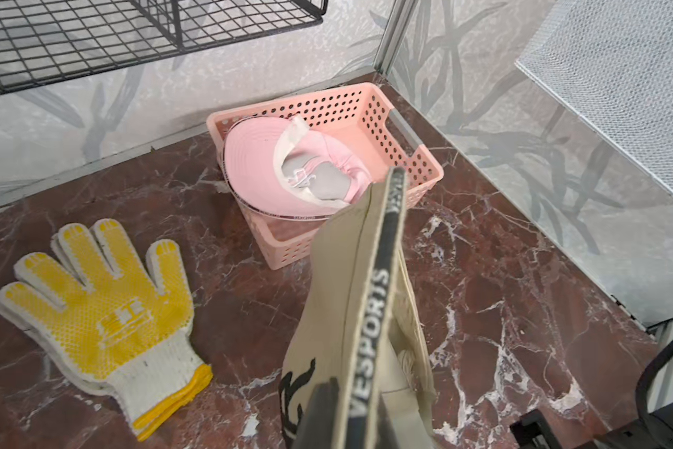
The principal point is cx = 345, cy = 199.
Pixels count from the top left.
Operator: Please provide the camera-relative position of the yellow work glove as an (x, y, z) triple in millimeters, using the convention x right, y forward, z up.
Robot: -252, 374, -115
